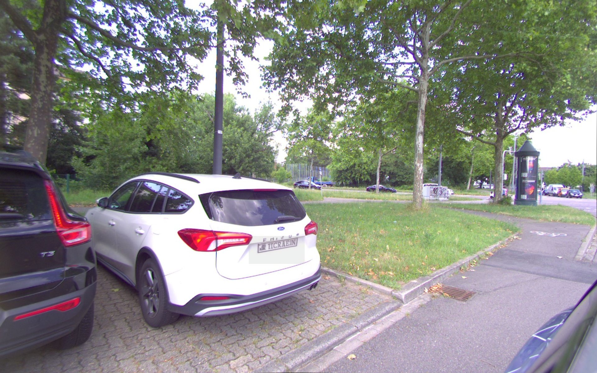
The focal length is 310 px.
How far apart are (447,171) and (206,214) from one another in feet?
235

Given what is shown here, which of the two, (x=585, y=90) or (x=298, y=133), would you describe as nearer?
(x=585, y=90)

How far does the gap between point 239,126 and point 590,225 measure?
2413 cm

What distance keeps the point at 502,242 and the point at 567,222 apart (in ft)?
22.3

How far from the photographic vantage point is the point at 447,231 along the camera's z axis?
8.13 metres

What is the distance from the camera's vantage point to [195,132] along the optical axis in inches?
1069

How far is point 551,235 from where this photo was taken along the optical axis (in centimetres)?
889

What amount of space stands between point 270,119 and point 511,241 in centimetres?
2112

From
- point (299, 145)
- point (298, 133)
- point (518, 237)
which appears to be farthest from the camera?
point (298, 133)

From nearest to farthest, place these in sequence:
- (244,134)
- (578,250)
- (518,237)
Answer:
(578,250) < (518,237) < (244,134)

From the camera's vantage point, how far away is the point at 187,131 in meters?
22.7

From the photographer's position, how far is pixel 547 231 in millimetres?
9607

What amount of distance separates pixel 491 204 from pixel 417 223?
1443 centimetres

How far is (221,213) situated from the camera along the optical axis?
282 cm

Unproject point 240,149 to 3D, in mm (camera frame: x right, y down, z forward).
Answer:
(-4322, -2610, 24733)

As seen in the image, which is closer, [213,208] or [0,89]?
[213,208]

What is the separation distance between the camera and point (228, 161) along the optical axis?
2479 centimetres

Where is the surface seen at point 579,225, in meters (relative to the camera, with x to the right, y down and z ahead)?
(10.12, 1.45, 10.96)

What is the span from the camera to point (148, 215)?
3.41 m

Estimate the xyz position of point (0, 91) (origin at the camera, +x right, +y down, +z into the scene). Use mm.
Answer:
(-16787, -5007, 17645)

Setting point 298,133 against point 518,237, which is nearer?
point 518,237

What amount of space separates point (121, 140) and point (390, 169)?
53.0 metres

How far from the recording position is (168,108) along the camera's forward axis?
1171 cm
